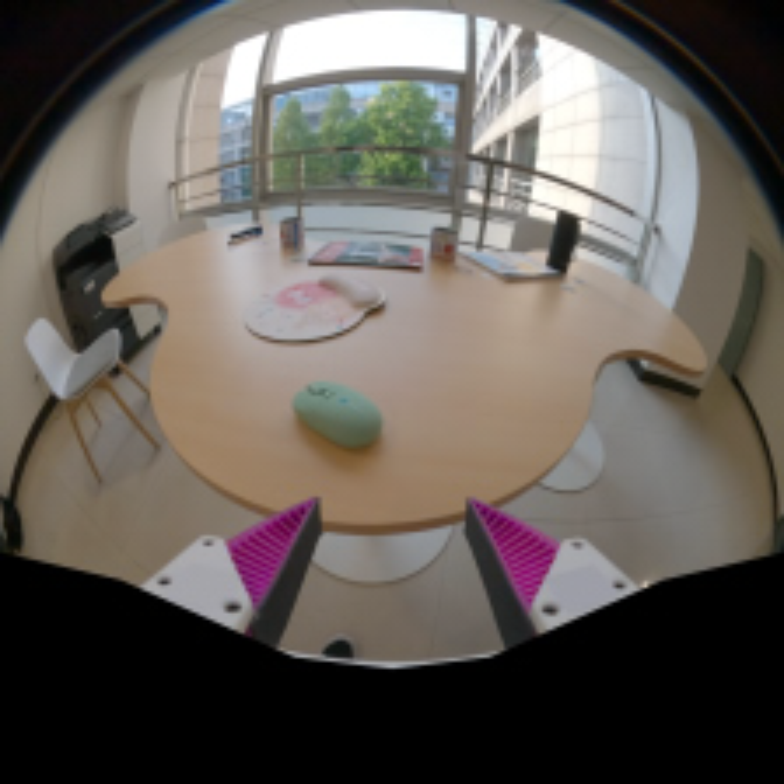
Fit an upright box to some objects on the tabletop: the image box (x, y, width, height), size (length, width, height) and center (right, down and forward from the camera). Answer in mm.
- green computer mouse: [294, 382, 88, 66]; [92, 48, 34]; [-56, 25, 304] mm

